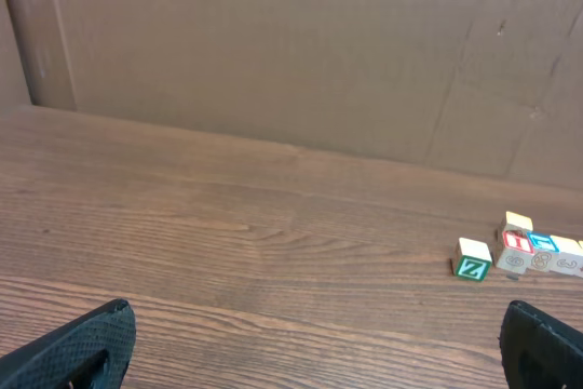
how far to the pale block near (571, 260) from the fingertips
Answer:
approximately 42.2 cm
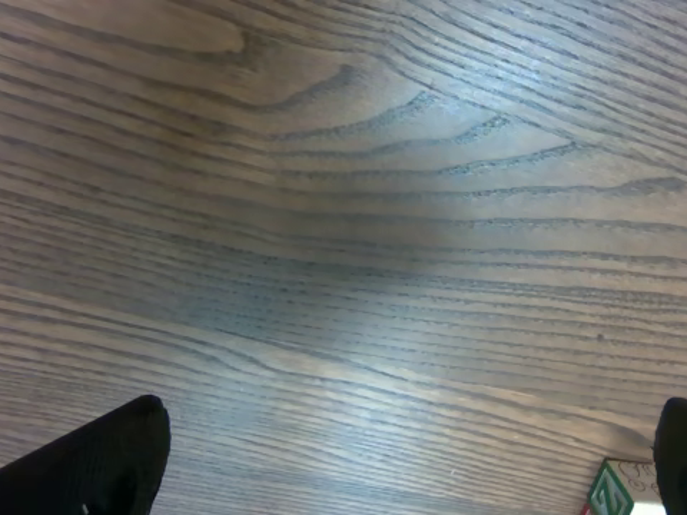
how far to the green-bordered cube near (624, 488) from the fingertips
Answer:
approximately 20.1 cm
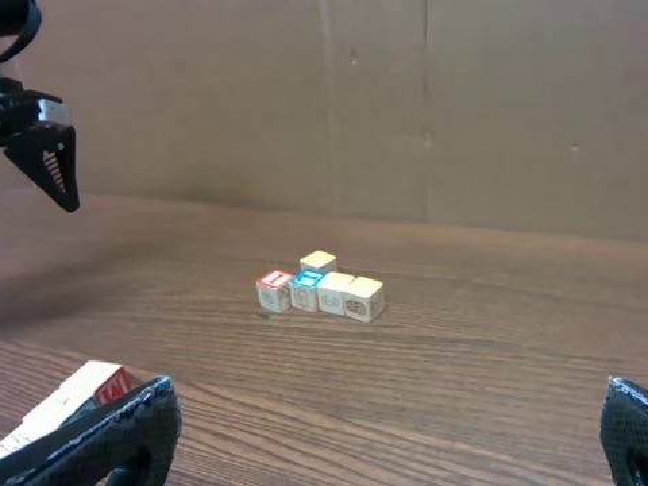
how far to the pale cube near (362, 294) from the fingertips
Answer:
approximately 32.8 cm
